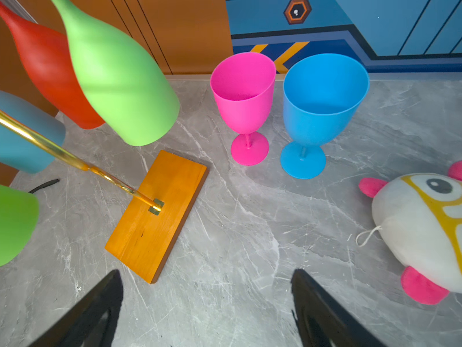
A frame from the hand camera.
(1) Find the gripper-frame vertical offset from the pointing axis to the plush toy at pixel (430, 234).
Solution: 2.5 inches down
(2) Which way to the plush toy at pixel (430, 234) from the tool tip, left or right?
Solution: right
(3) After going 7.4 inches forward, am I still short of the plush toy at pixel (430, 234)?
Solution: no
